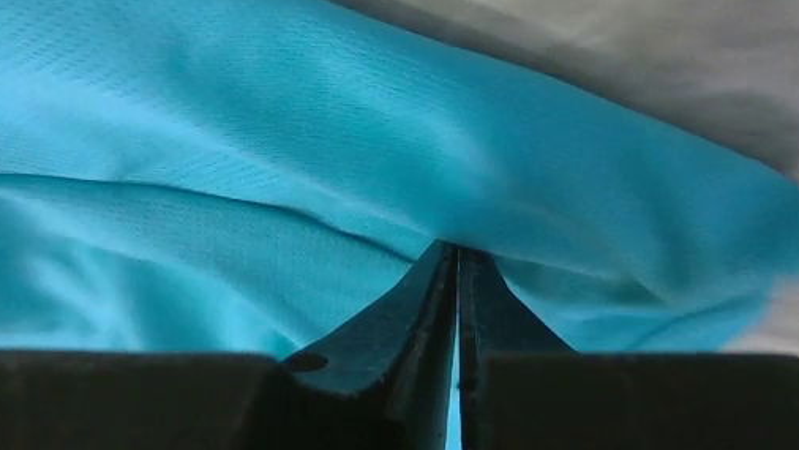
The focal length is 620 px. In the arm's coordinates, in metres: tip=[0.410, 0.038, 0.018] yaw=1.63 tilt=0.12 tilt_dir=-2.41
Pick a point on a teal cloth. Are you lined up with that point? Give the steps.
Teal cloth: pixel (213, 157)
Going straight down, the gripper lands at: (460, 236)
Error right in the picture ≈ -0.050 m
Error up in the picture ≈ 0.029 m
Picture right, in the arm's axes = (cos(yaw), sin(yaw)) = (cos(1.63), sin(1.63)) = (-0.059, 0.998)
Picture up, in the arm's axes = (-sin(yaw), cos(yaw)) = (-0.998, -0.059)
Move = error right · picture right + error up · picture up = -0.050 · (-0.059, 0.998) + 0.029 · (-0.998, -0.059) = (-0.026, -0.052) m
New position = tip + move = (0.410, 0.038) + (-0.026, -0.052) = (0.384, -0.014) m
Length of the move = √((-0.026)² + (-0.052)²) = 0.058 m
Lined up (within 0.02 m)? 0.058 ≥ 0.02, so no
